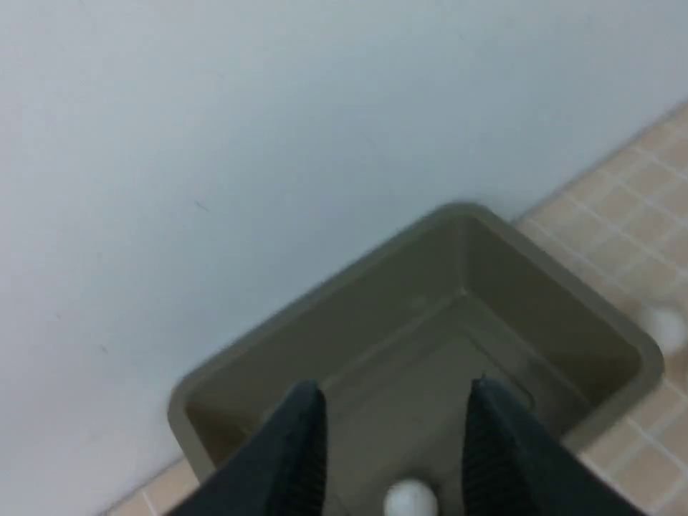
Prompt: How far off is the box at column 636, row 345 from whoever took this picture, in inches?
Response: 17.2 inches

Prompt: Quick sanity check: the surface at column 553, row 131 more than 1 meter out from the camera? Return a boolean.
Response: false

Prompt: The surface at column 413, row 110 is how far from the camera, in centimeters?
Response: 45.9 centimeters

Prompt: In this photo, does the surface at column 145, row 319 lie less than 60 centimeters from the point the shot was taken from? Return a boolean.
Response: true

